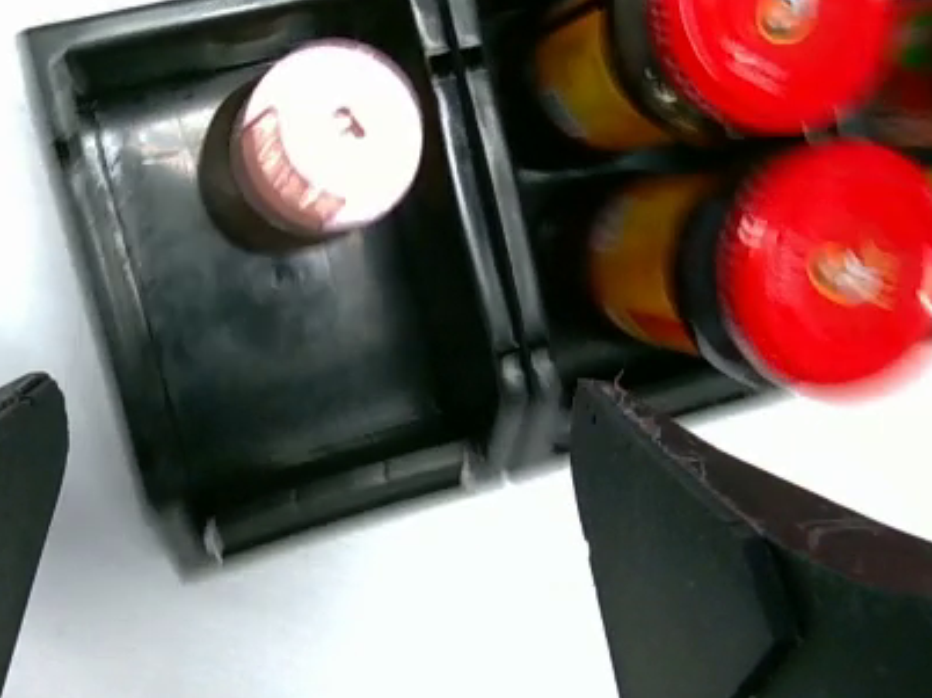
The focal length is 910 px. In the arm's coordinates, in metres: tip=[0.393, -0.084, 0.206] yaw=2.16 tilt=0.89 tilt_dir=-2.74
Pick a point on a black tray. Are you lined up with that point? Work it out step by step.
Black tray: pixel (341, 379)
Spot straight below the gripper: (219, 333)
Error right in the image ≈ 0.047 m
Error up in the image ≈ -0.018 m
Image right, in the arm's axes = (cos(yaw), sin(yaw)) = (cos(2.16), sin(2.16)) = (-0.556, 0.831)
Image up, in the arm's axes = (-sin(yaw), cos(yaw)) = (-0.831, -0.556)
Move = error right × image right + error up × image up = 0.047 × (-0.556, 0.831) + (-0.018) × (-0.831, -0.556) = (-0.011, 0.049) m
Goal = tip + move = (0.393, -0.084) + (-0.011, 0.049) = (0.382, -0.035) m
Distance to move = √((-0.011)² + 0.049²) = 0.050 m
Lined up (within 0.02 m)? 0.050 ≥ 0.02, so no
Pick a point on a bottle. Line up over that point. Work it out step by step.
Bottle: pixel (743, 17)
Spot straight below the gripper: (219, 333)
Error right in the image ≈ 0.114 m
Error up in the image ≈ 0.083 m
Image right, in the arm's axes = (cos(yaw), sin(yaw)) = (cos(2.16), sin(2.16)) = (-0.556, 0.831)
Image up, in the arm's axes = (-sin(yaw), cos(yaw)) = (-0.831, -0.556)
Move = error right × image right + error up × image up = 0.114 × (-0.556, 0.831) + 0.083 × (-0.831, -0.556) = (-0.132, 0.049) m
Goal = tip + move = (0.393, -0.084) + (-0.132, 0.049) = (0.261, -0.035) m
Distance to move = √((-0.132)² + 0.049²) = 0.141 m
Already lined up (within 0.02 m)? 0.141 ≥ 0.02, so no
